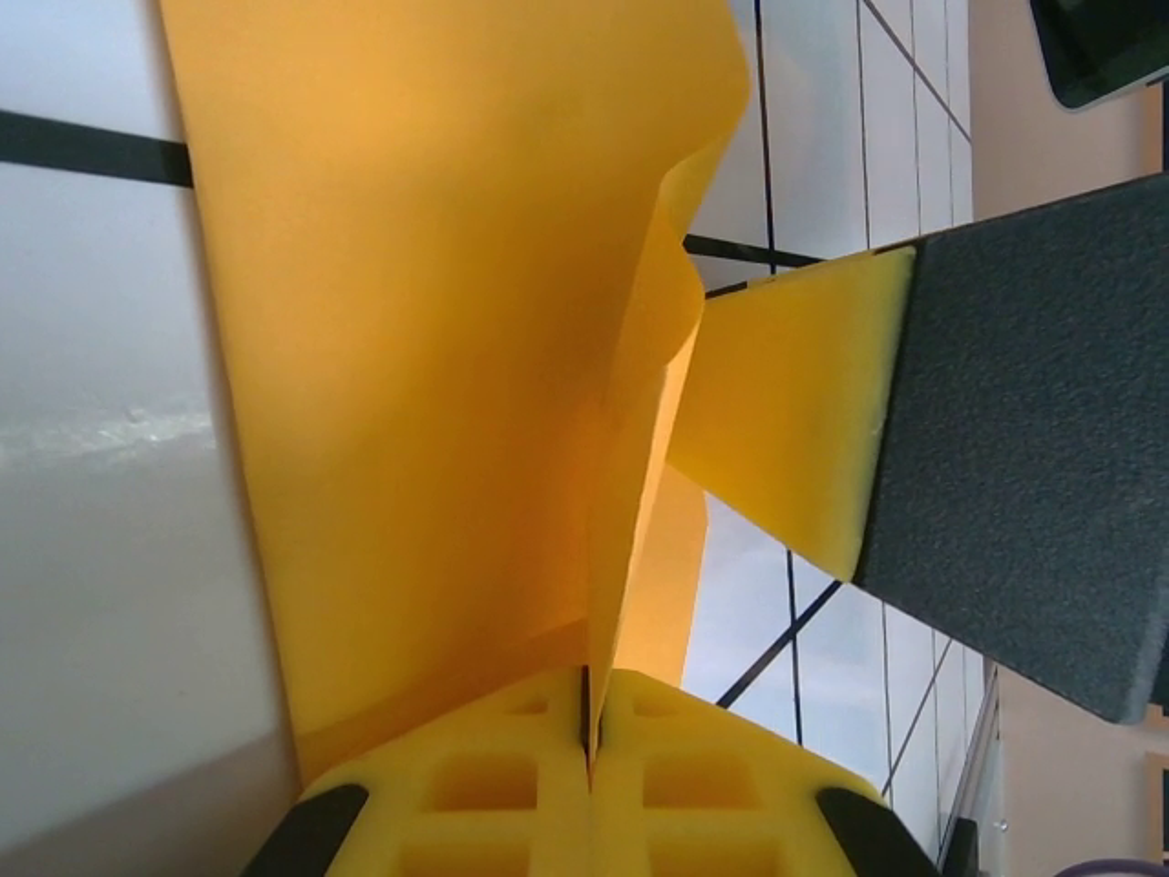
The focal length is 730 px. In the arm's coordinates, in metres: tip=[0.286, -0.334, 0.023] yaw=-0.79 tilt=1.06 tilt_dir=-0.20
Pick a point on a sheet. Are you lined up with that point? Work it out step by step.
Sheet: pixel (439, 329)
Spot straight below the gripper: (511, 688)
Offset right in the image ~ -0.015 m
Offset up in the image ~ 0.049 m
Image right, in the arm's axes = (cos(yaw), sin(yaw)) = (cos(-0.79), sin(-0.79)) = (0.704, -0.710)
Image up, in the arm's axes = (-sin(yaw), cos(yaw)) = (0.710, 0.704)
Move = offset right * image right + offset up * image up = -0.015 * (0.704, -0.710) + 0.049 * (0.710, 0.704) = (0.024, 0.045) m
New position = tip + move = (0.286, -0.334) + (0.024, 0.045) = (0.310, -0.289) m
Distance to move = sqrt(0.024**2 + 0.045**2) = 0.051 m
Lined up (within 0.02 m)? 0.051 >= 0.02, so no
